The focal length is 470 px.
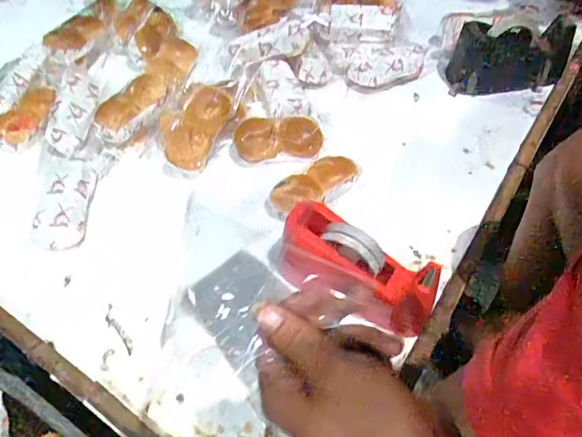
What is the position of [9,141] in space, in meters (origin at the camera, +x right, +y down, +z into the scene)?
(-0.473, -0.130, 0.787)

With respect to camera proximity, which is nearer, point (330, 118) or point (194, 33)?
point (330, 118)

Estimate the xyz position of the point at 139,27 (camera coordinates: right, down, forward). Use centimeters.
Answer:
(-30.3, -38.2, 93.5)

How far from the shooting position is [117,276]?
64.4 centimetres

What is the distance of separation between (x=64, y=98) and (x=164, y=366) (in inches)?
20.22

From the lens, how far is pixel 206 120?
2.417 ft

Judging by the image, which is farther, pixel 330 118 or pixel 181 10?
pixel 181 10

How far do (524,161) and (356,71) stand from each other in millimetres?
337

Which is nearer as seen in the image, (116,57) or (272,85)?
(272,85)

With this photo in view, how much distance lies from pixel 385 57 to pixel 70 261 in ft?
2.18

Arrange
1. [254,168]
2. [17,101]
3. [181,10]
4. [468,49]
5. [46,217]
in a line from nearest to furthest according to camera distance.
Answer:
[46,217] < [254,168] < [17,101] < [468,49] < [181,10]

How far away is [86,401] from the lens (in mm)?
530

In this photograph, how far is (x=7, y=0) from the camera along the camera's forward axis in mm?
1216

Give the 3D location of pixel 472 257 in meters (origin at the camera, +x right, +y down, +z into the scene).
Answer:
(0.257, 0.056, 0.660)

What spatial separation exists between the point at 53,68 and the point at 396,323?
2.637 ft

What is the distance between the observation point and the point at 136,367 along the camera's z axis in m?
0.56

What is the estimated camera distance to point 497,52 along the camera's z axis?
0.98 metres

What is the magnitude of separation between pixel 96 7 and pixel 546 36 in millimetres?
1008

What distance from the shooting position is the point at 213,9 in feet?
3.40

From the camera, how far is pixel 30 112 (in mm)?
824

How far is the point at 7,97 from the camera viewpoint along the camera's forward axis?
33.41 inches

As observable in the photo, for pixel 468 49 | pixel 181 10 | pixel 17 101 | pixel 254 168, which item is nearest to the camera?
pixel 254 168

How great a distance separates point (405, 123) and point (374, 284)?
0.47 m
